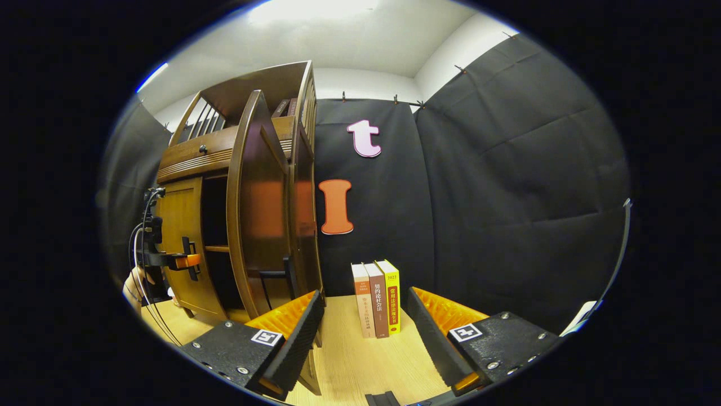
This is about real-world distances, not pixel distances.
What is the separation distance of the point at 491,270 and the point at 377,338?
60.1cm

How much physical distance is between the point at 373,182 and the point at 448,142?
550 millimetres

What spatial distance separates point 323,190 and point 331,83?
1.913 meters

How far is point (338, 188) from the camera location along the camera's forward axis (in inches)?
39.00

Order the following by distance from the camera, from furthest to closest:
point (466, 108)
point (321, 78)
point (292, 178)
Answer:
point (321, 78), point (466, 108), point (292, 178)

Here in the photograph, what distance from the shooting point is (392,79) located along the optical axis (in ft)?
6.479

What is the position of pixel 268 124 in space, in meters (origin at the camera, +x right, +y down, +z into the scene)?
(-0.123, -0.122, 0.190)

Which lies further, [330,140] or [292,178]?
[330,140]

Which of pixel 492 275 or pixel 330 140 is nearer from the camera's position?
pixel 492 275

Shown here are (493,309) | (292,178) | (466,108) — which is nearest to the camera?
(292,178)

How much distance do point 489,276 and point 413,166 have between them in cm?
84.9

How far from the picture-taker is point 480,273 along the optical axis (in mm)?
698

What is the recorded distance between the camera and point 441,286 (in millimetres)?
943

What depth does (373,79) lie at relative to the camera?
190.9cm

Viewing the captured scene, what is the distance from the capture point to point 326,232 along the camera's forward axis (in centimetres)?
95.1

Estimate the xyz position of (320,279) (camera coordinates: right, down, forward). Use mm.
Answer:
(-191, 373, 743)

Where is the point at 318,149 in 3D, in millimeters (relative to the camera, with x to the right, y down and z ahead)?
(-263, -393, 1011)

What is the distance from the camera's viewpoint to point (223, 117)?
739 millimetres

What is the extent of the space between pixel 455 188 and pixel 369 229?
55.9cm

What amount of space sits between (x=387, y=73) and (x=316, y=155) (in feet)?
7.519

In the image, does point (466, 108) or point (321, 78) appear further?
point (321, 78)

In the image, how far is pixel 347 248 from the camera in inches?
37.83

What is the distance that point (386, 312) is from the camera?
44.8cm
